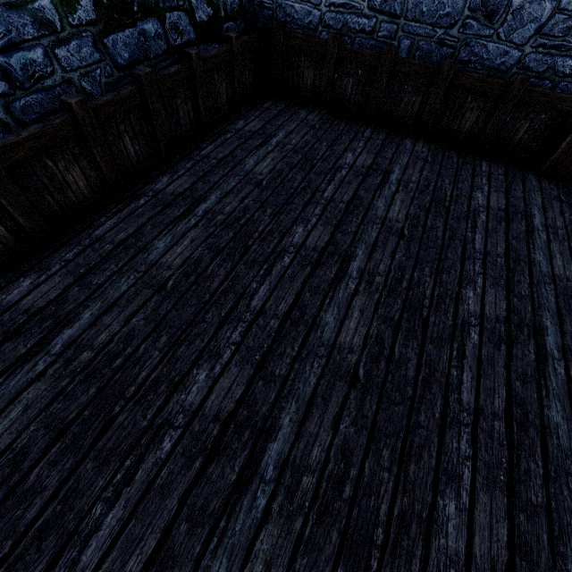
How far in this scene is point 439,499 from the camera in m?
1.96

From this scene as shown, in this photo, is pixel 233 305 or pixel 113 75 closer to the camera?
pixel 233 305

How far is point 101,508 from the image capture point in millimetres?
1806

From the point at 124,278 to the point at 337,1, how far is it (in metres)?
5.14

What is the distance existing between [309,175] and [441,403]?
10.8 feet

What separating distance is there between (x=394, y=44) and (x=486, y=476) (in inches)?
223

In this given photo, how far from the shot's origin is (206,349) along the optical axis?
8.14ft

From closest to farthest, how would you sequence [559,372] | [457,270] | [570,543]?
[570,543], [559,372], [457,270]

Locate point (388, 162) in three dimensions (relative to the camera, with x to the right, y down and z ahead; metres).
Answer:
(1.63, -1.97, 4.55)

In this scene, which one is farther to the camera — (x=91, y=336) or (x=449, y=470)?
(x=91, y=336)

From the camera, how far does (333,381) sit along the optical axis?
2.39m

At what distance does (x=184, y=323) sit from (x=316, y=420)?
1418 mm

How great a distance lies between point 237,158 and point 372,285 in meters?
2.82

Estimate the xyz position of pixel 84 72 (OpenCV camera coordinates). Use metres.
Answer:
(-2.16, -2.28, 3.06)

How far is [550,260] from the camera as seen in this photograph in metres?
3.47

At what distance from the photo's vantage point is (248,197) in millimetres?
3762

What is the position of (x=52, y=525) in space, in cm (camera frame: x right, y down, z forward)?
(-142, 146, 174)

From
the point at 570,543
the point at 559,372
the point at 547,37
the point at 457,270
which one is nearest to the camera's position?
the point at 570,543

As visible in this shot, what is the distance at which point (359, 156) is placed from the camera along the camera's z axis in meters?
4.59

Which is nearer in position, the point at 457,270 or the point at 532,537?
the point at 532,537

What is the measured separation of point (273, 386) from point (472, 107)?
17.4 ft

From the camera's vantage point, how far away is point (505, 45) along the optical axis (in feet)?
13.0

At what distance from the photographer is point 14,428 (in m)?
2.03
